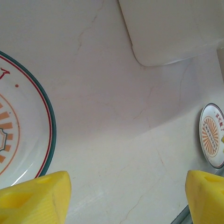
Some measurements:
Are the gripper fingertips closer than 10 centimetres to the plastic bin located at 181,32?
No
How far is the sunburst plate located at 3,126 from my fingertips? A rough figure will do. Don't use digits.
Sixteen centimetres
